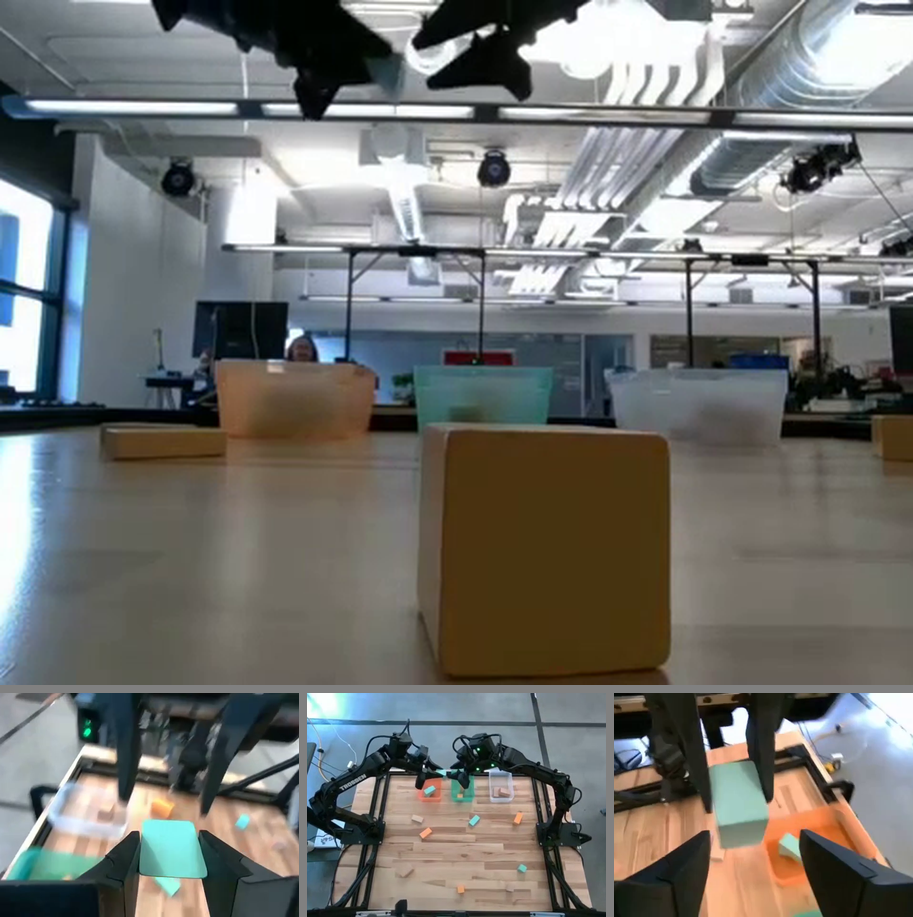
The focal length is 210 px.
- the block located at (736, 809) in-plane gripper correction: Left: 1 centimetre, up: 1 centimetre
